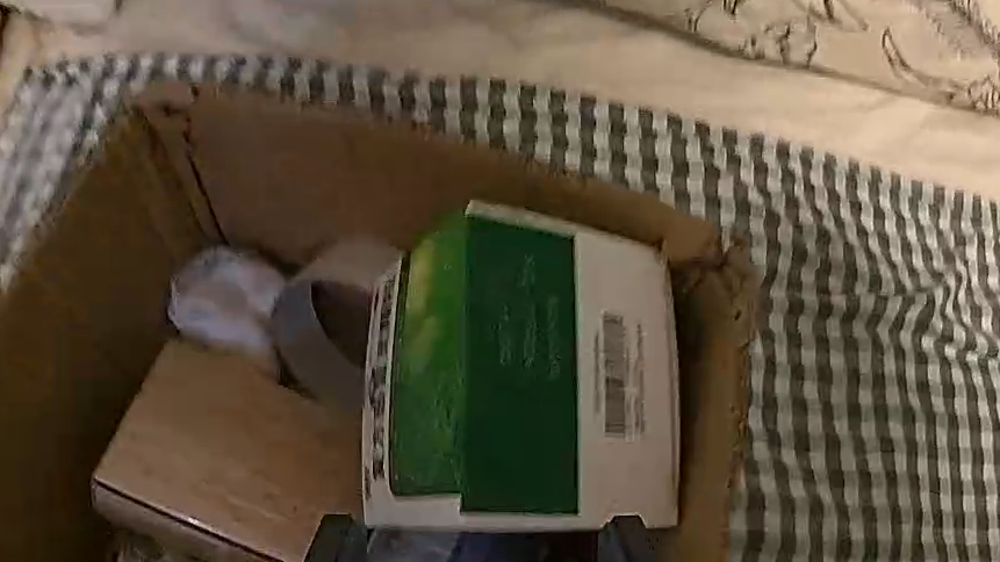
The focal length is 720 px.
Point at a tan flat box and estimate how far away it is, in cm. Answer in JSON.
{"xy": [229, 453], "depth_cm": 24.1}
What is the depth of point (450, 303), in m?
0.201
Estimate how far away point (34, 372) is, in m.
0.207
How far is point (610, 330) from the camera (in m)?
0.213
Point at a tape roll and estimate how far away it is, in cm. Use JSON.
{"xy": [321, 324], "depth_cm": 27.5}
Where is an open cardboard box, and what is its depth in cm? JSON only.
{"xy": [41, 372], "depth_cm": 21.0}
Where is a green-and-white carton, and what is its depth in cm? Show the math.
Location: (518, 372)
Edge pixels: (518, 208), (518, 532)
Span in pixels = 532 − 208 = 324 px
Real span ≈ 9.5 cm
Depth = focal length × real span / span in pixels = 720 × 9.5 / 324 = 21.1 cm
